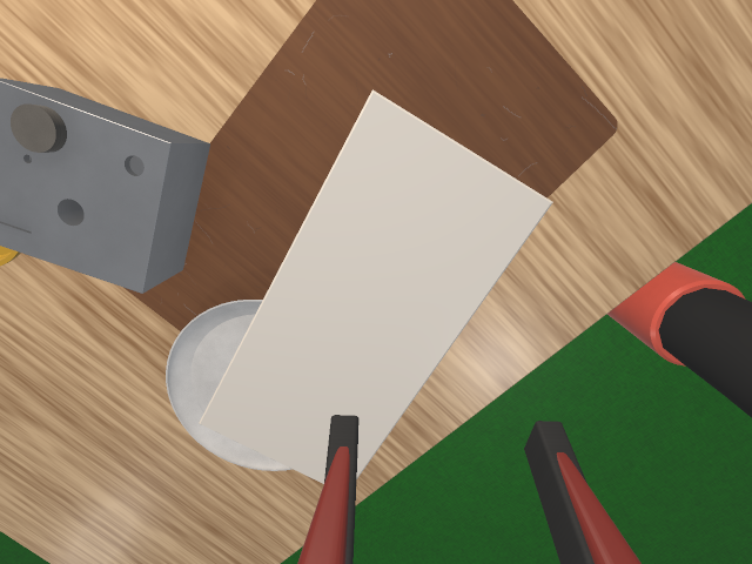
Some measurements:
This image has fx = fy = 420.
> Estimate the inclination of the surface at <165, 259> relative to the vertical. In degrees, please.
Approximately 0 deg
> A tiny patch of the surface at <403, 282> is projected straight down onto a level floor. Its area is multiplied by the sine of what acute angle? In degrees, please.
Approximately 90 deg
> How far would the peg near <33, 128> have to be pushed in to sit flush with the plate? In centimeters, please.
Approximately 1 centimetre
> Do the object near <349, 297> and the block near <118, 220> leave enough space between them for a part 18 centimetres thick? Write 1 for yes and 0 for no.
0
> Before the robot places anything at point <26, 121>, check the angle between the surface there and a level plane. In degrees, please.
Approximately 0 deg
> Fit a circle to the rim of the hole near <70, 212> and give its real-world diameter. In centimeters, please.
Approximately 2 centimetres
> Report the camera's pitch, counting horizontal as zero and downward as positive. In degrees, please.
Approximately 72 deg
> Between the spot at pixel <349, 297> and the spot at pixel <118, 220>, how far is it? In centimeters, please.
Approximately 26 centimetres
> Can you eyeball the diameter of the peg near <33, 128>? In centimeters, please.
Approximately 3 centimetres
